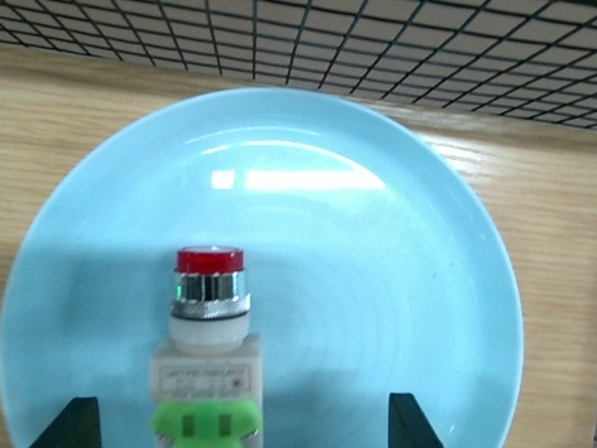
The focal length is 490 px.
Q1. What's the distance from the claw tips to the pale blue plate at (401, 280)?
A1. 0.077 m

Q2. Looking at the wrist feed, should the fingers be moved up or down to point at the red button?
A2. up

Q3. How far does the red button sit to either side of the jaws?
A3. 0.013 m left

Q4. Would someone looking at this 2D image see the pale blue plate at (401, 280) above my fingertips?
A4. yes

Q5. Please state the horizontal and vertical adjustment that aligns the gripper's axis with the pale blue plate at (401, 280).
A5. 0.059 m right, then 0.036 m up

